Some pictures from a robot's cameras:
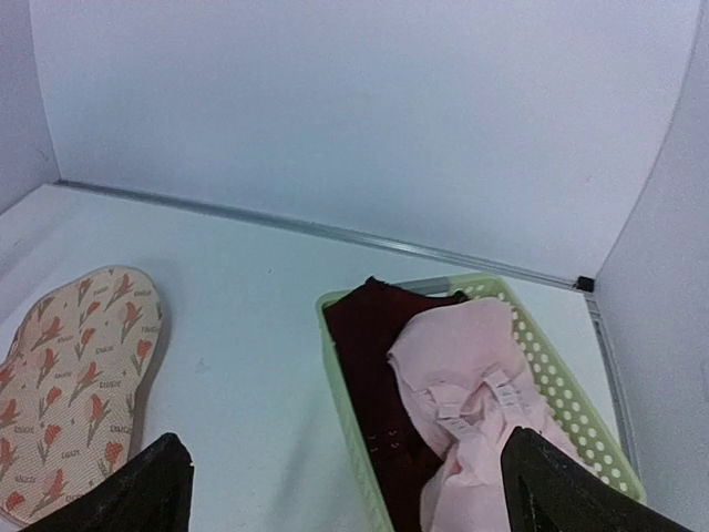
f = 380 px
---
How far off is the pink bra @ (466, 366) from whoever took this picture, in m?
0.348
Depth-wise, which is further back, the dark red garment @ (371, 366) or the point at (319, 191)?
point at (319, 191)
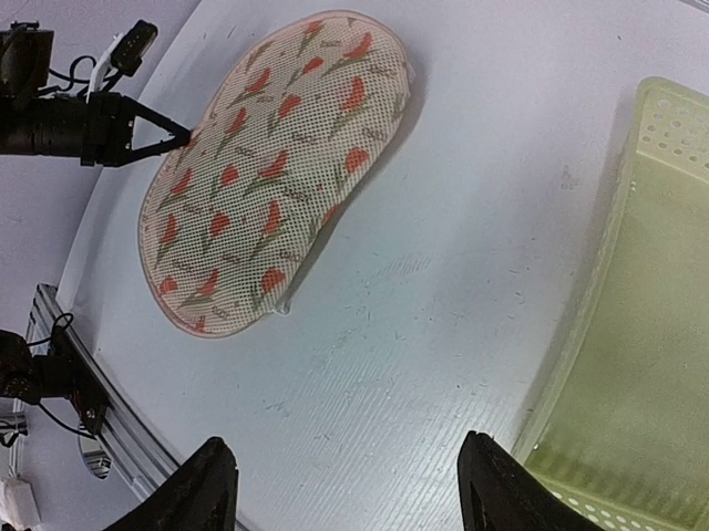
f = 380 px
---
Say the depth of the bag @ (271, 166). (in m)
0.312
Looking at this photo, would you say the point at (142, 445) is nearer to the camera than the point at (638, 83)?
no
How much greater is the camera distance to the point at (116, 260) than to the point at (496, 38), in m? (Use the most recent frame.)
0.164
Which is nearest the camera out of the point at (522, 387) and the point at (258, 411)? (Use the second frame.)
point at (522, 387)
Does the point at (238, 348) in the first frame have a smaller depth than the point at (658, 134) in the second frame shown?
no
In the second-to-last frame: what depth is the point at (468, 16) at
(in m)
0.386
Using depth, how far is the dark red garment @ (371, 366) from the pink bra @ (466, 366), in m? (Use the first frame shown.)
0.098
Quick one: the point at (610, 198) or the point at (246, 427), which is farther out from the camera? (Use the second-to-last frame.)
point at (610, 198)
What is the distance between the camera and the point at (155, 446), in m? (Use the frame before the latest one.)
0.082
